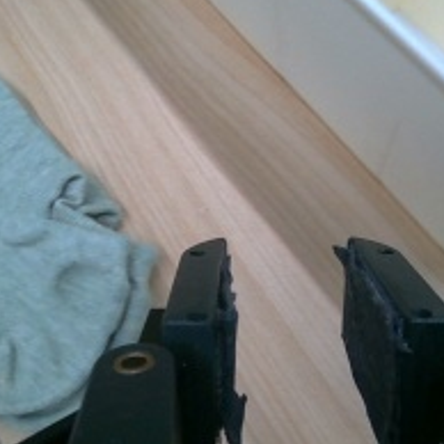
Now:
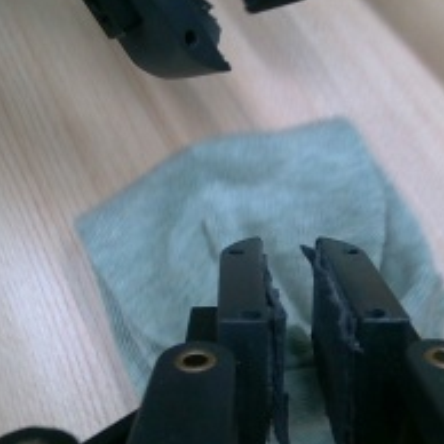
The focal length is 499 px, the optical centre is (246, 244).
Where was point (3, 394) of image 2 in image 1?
out of view
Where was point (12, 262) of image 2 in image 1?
out of view
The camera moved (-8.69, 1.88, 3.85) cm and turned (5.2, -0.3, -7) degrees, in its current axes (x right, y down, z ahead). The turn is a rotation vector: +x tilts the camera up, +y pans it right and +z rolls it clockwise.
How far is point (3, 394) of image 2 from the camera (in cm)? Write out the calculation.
Same point in image 1: out of view, so can't triangulate
Estimated depth ≈ 13.3 cm
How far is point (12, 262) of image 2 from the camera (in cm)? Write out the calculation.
Same point in image 1: out of view, so can't triangulate
Estimated depth ≈ 14.8 cm
